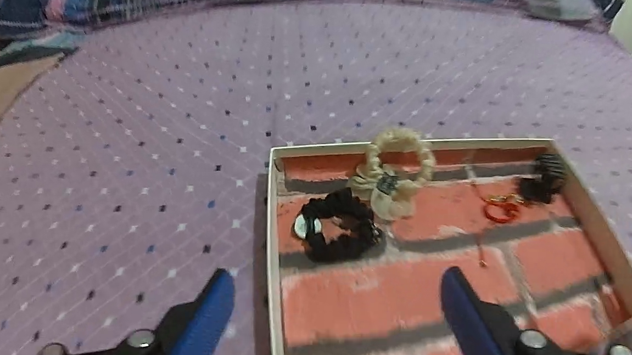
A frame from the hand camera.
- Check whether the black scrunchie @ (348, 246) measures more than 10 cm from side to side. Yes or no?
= no
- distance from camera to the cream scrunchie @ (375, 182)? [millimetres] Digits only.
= 310
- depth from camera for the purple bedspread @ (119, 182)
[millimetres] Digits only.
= 320
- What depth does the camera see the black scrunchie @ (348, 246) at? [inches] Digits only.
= 10.7
